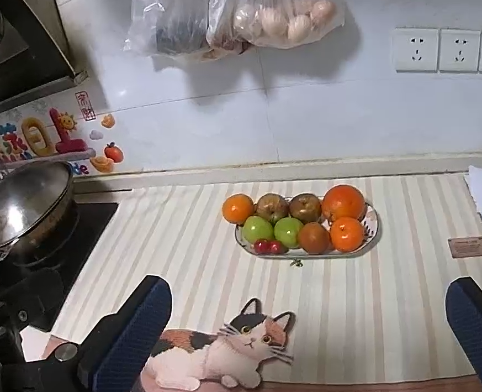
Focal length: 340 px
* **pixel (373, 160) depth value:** 69.9 cm
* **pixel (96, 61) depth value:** 68.3 cm
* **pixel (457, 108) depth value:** 57.8 cm
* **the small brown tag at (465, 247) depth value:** 50.7 cm
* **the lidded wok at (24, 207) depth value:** 65.9 cm
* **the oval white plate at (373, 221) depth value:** 58.8 cm
